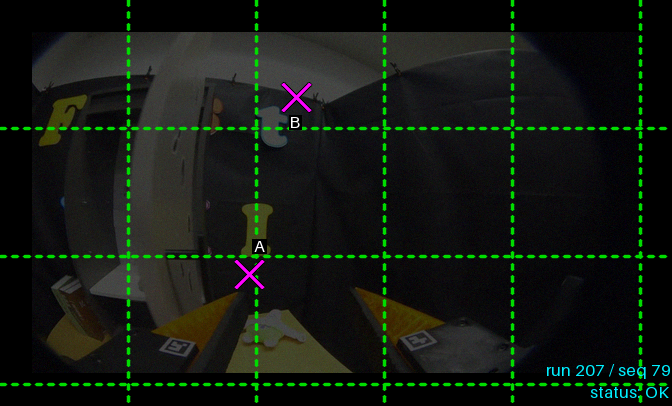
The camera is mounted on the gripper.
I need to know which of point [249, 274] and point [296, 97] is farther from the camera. Point [296, 97], it's more distant.
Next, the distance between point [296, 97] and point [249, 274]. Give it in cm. Estimated: 133.0 cm.
